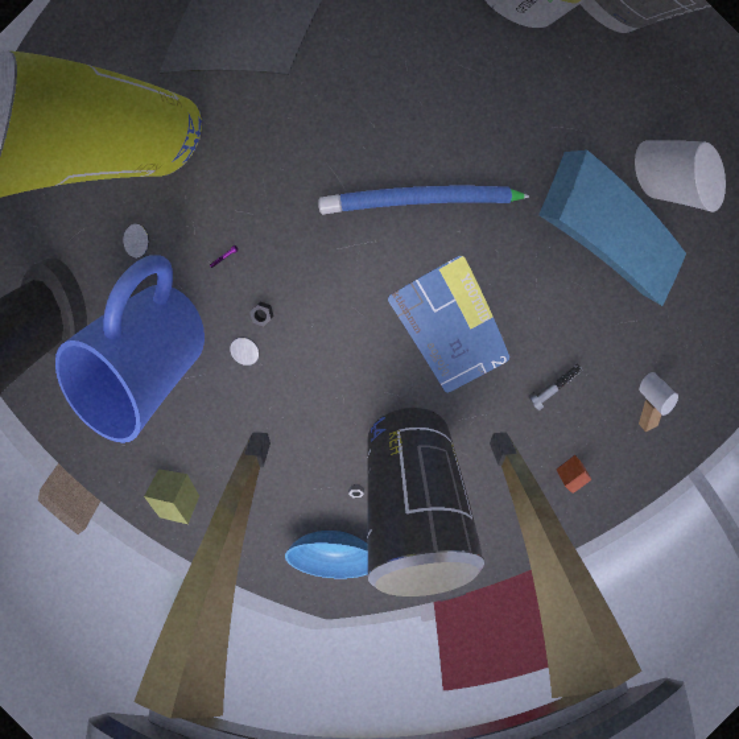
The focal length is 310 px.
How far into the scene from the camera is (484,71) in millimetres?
110

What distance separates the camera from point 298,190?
15.1cm

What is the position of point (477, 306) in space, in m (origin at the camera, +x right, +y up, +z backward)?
(0.069, 0.040, -0.188)

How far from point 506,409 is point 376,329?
12.6 centimetres

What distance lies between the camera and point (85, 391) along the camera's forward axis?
0.449 feet

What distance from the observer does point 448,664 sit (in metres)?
1.293

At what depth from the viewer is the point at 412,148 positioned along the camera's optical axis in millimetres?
139

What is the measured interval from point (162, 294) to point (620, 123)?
323 millimetres

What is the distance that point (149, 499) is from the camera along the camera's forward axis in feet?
0.810

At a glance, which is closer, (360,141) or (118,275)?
(360,141)

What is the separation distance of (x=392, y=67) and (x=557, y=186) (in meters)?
0.116

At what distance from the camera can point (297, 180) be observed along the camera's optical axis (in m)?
0.148

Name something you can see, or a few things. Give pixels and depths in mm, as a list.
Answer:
- card (450, 323): 195 mm
- bolt (223, 256): 166 mm
- nut (257, 317): 189 mm
- can (417, 507): 153 mm
- mug (131, 351): 125 mm
- pen (417, 197): 146 mm

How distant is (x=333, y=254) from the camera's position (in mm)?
172

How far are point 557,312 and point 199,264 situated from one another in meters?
0.244

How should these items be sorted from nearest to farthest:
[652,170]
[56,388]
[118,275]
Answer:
1. [652,170]
2. [118,275]
3. [56,388]

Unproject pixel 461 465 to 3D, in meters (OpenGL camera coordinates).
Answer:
(0.084, -0.088, -0.268)

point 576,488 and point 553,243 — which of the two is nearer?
point 553,243
